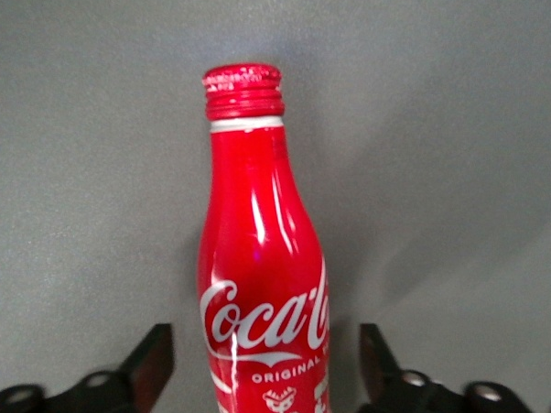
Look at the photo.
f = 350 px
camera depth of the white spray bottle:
No white spray bottle visible.
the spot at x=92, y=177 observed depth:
15cm.
